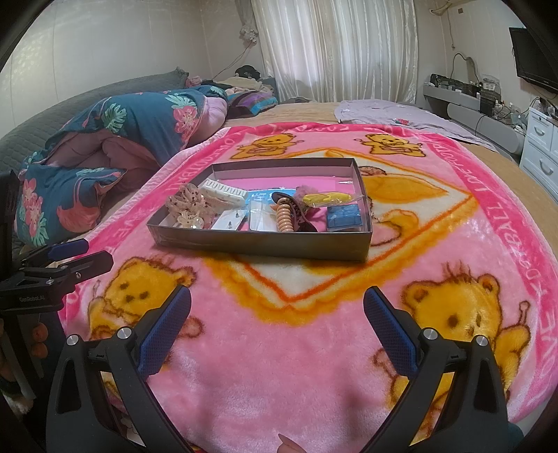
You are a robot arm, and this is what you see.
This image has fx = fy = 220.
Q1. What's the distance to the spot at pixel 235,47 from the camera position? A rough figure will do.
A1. Around 80 inches.

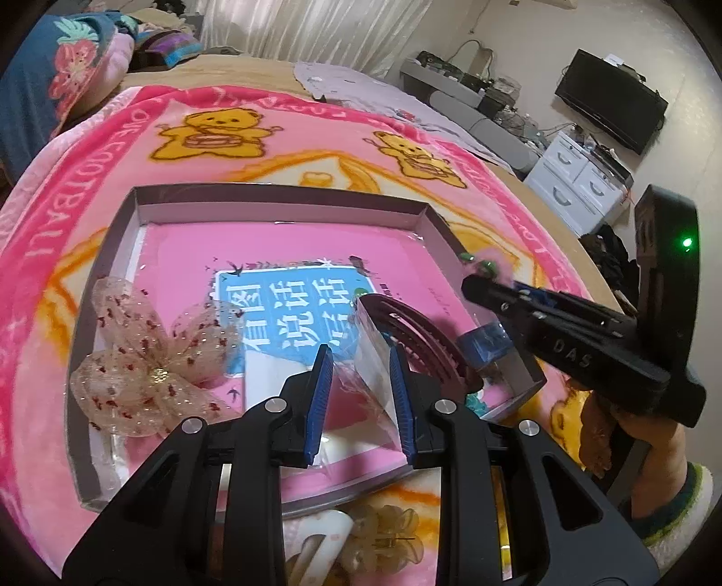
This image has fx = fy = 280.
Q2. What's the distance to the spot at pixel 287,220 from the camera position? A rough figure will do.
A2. Around 10 inches.

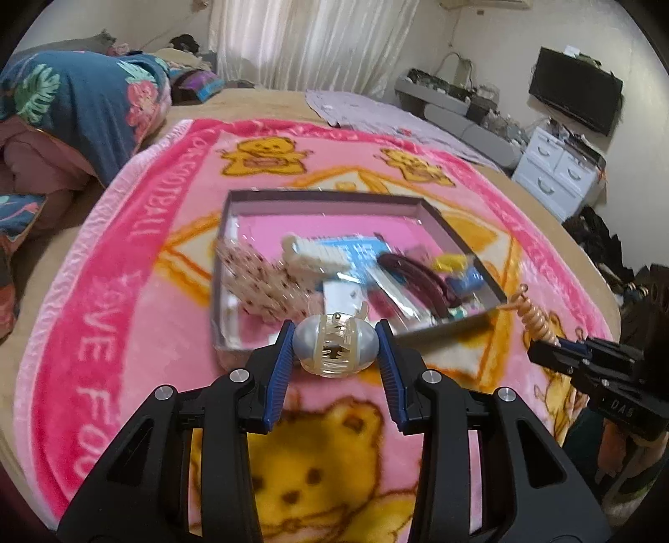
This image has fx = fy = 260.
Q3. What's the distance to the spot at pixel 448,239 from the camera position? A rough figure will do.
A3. Around 14 inches.

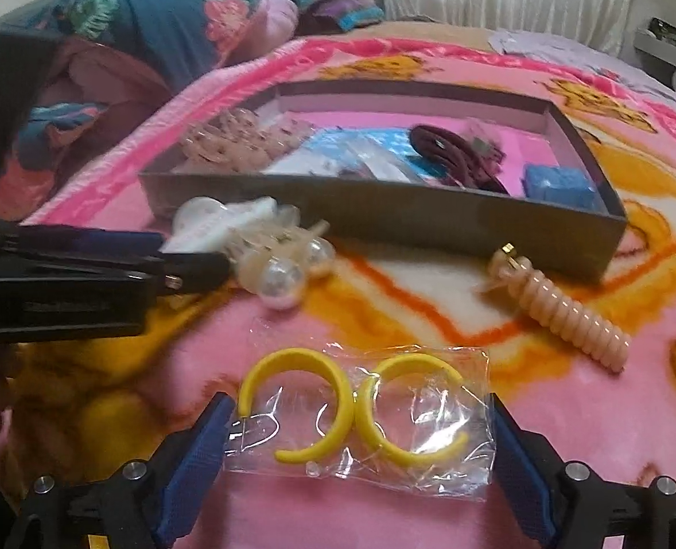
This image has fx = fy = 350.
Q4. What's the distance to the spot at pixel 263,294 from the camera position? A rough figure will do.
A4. Around 6 inches.

